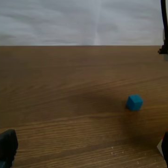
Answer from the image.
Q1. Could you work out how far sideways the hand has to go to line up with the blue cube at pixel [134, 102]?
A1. It's 9.4 centimetres right.

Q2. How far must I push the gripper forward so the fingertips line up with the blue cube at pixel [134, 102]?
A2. Still 23.3 centimetres.

